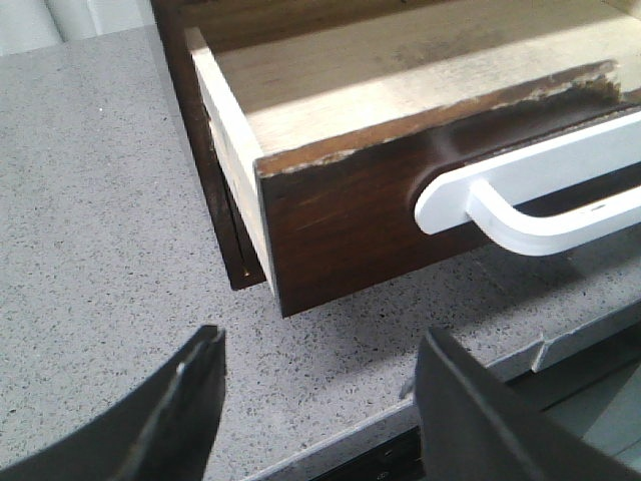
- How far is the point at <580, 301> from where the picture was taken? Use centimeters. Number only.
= 33.6
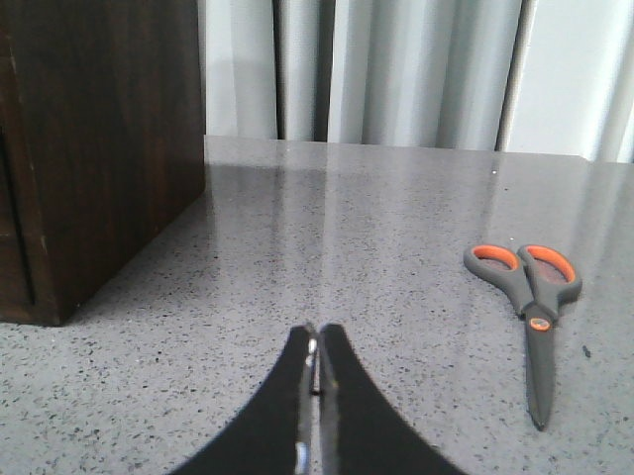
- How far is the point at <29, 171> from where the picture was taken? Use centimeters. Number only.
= 23.6
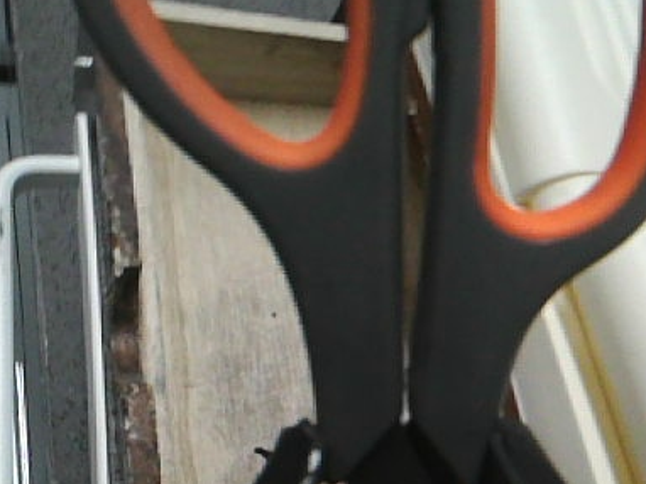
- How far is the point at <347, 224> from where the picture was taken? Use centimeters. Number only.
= 9.2
